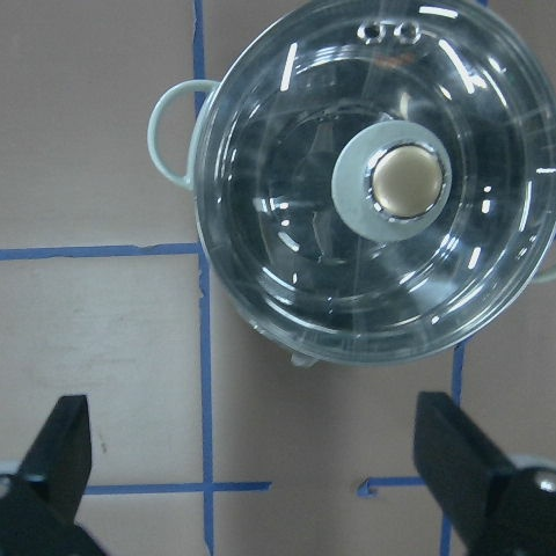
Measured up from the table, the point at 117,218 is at 0 cm.
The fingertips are 34 cm off the table.
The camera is 49 cm above the table.
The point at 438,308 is 12 cm above the table.
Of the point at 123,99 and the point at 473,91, the point at 123,99 is lower.
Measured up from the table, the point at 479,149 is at 10 cm.
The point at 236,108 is 12 cm above the table.
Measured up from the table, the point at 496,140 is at 11 cm.
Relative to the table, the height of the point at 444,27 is 13 cm.
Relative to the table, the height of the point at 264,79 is 12 cm.
